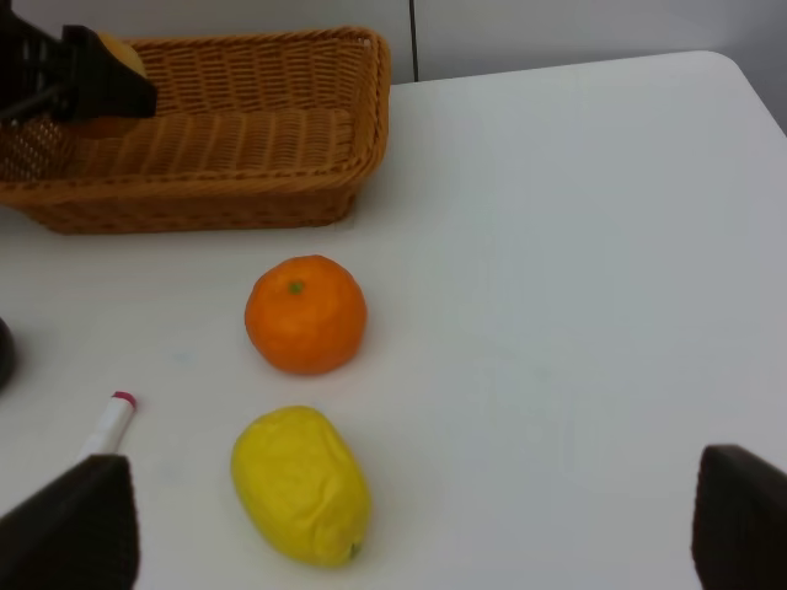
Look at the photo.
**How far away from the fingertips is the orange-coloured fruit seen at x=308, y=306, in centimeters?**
30.3

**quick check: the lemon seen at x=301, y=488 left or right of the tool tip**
left

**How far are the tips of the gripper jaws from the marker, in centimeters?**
35.0

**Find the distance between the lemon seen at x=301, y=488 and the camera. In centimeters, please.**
34.5

